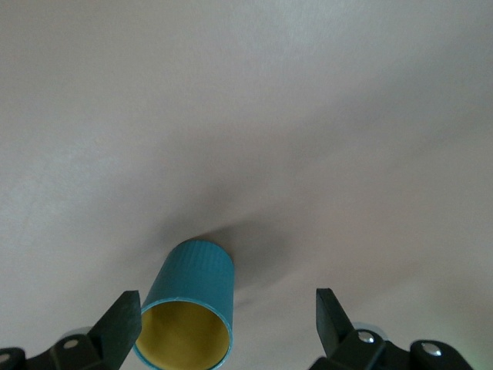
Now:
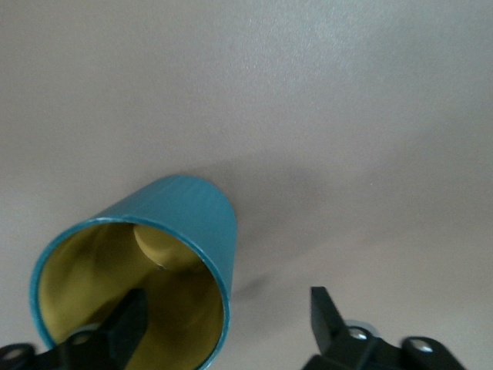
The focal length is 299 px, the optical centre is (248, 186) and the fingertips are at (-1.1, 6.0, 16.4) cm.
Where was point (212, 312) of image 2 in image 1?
[223, 330]
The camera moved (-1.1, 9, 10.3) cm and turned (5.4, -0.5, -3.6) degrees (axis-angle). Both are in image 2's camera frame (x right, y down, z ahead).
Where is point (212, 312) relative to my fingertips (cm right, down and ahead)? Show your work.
Same point in image 1: (223, 330)
Lens distortion: small
With the camera's turn undone = (223, 330) rotated by (-5.4, 0.5, 3.6) degrees = (214, 364)
Shift in y = 364 - 312 = 52 px
Pixels from centre = 364 - 186 = 178 px
Depth = (focal length * move down - pixels from centre * move ahead) / shift = (299 * 9 - 178 * 10.3) / 52 = (2691 - 1833.4) / 52 = 857.6 / 52 = 16.5 cm
Right of the camera = (x - centre x) * depth / focal length = (212 - 248) * 16.5 / 299 = -2.0 cm
Down from the camera = (y - centre y) * depth / focal length = (312 - 186) * 16.5 / 299 = 7.0 cm
From the fingertips = (right, down, depth) - fingertips = (-2.0, 7.0, 16.5) - (-1.1, 6.0, 16.4) = (-0.9, 1.0, 0.1) cm
Between the fingers? maybe
